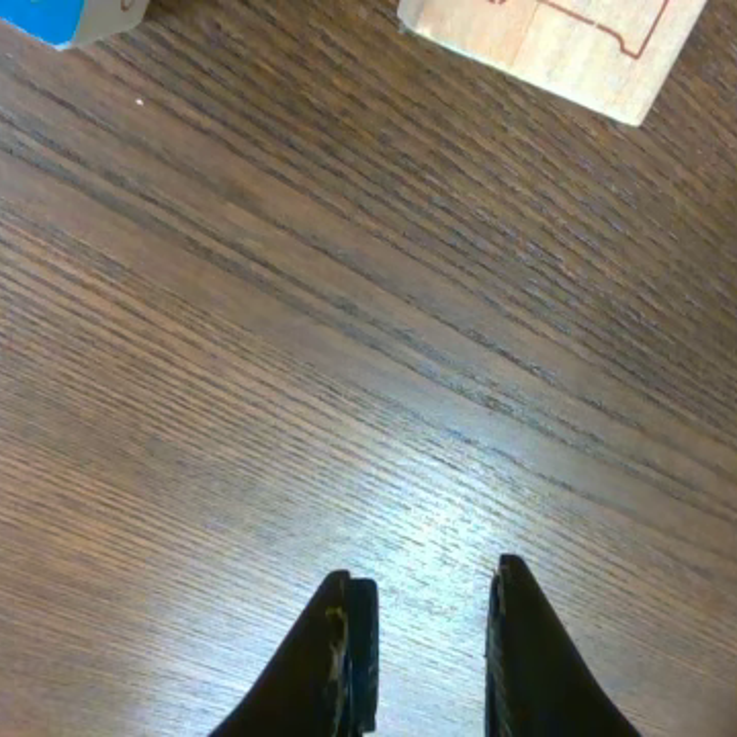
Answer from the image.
Prompt: offset fingertips→the wooden block at pixel (592, 50), gripper frame, all three axes
Use m.
Response: right by 0.022, up by 0.072, forward by 0.015

